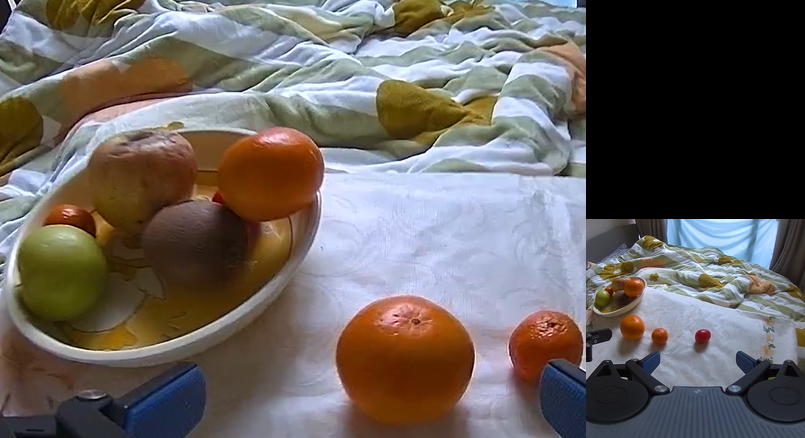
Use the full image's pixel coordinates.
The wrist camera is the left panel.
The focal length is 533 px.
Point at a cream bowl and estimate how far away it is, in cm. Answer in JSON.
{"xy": [257, 300], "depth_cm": 23.8}
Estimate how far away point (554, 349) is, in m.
0.225
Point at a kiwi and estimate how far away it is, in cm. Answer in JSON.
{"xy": [195, 240], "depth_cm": 25.9}
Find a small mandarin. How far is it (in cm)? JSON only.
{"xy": [545, 345], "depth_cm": 22.6}
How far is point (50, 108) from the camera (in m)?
0.770
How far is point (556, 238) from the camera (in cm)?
30.8
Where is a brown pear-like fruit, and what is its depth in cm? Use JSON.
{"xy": [144, 174], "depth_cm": 27.7}
